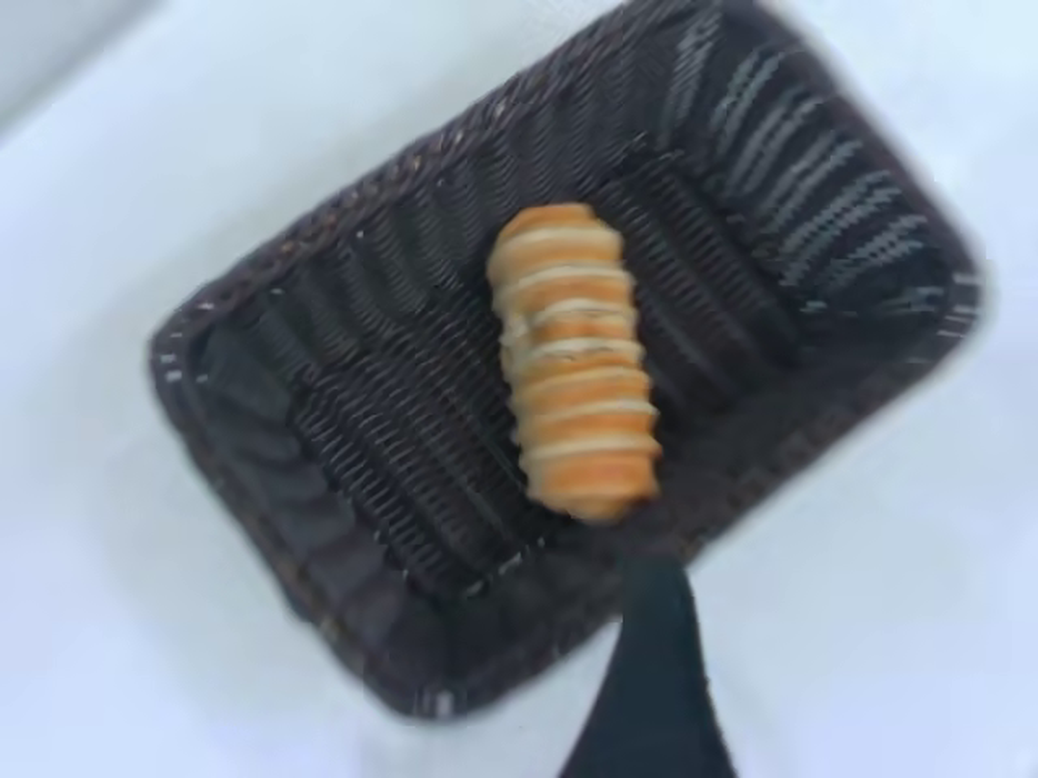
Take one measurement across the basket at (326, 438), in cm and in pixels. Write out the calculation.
Actual size ≈ 31.9 cm
Edges: (263, 558), (868, 123)
Apparent size = √((868 - 263)² + (558 - 123)²) = 745 px
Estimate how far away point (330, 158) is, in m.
0.53
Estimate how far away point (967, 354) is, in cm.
54.1
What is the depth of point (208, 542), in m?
0.47
